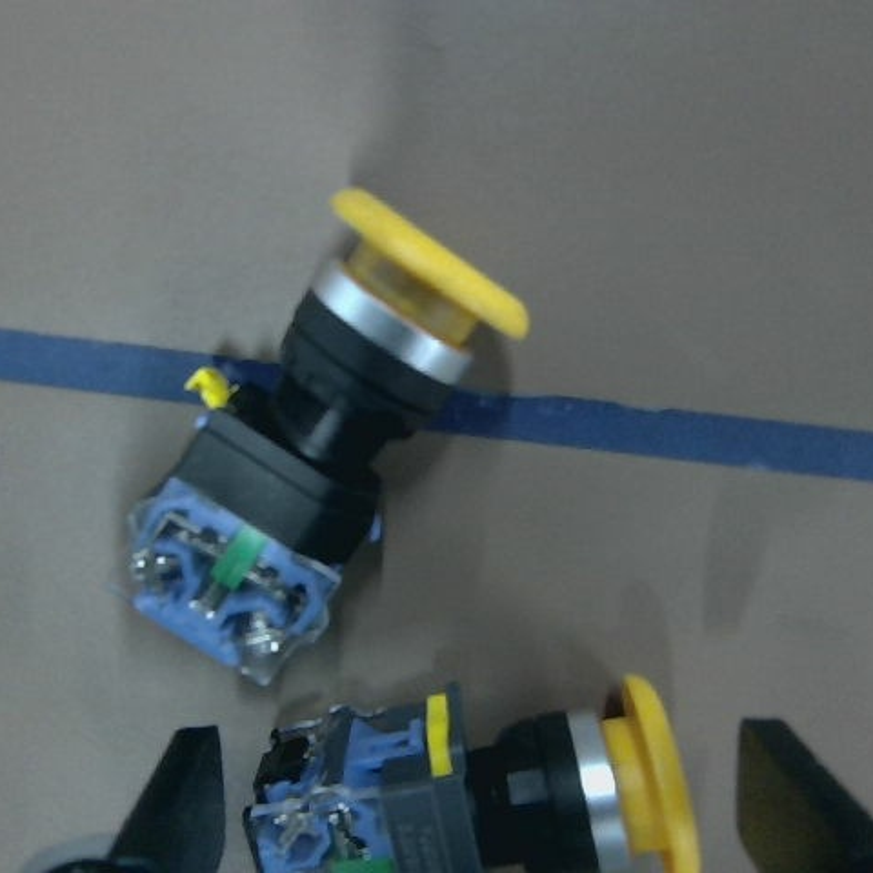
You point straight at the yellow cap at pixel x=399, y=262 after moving 0.013 meters to the left and 0.087 meters up.
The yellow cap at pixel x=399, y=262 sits 0.127 meters from the camera.
